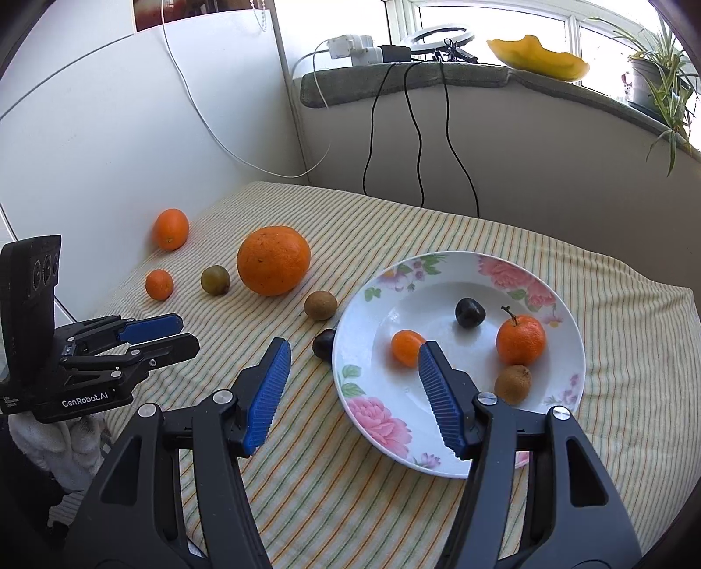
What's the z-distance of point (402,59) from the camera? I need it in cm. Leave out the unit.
38.8
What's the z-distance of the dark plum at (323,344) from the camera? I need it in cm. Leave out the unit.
19.2
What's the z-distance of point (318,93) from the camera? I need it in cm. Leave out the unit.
45.1
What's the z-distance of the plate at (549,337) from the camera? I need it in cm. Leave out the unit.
15.5
